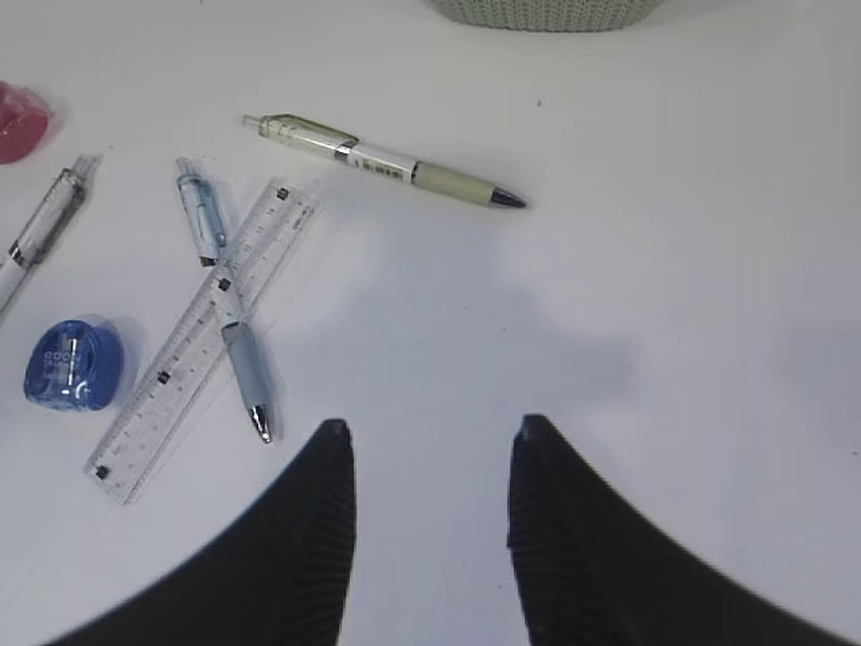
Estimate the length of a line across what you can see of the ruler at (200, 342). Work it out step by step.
Actual span ≈ 16.2 cm
Endpoints: (105, 489), (299, 191)
Span in pixels = √((299 − 105)² + (489 − 191)²) = 356 px
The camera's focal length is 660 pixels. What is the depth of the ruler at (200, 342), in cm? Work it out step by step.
Distance = focal length × actual span ÷ span in pixels = 660 × 16.2 ÷ 356 = 30.0 cm
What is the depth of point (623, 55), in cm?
32.2
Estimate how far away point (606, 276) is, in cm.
29.3
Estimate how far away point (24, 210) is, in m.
0.343
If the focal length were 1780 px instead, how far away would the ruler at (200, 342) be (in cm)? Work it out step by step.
Distance = focal length × actual span ÷ span in pixels = 1780 × 16.2 ÷ 356 = 81.0 cm
